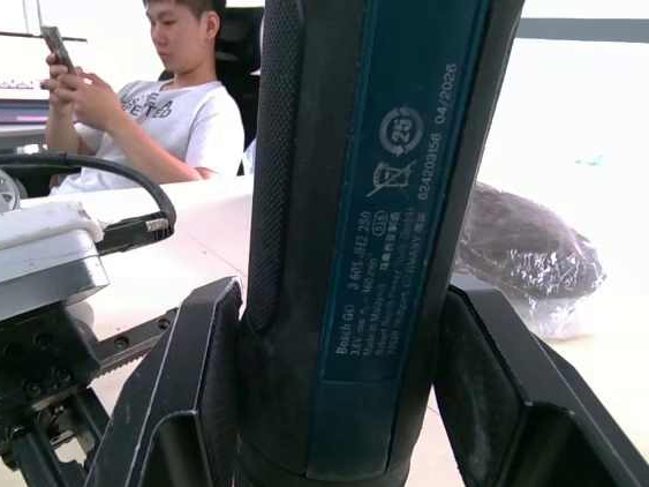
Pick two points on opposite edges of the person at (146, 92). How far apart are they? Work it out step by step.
Real size ≈ 35.2 cm
Edges: (49, 103), (221, 85)
Size in the image = sqrt((221 - 49)^2 + (103 - 85)^2) = 173 px
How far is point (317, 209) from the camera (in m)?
0.063
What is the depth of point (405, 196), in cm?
6.1
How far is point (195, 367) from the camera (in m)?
0.065
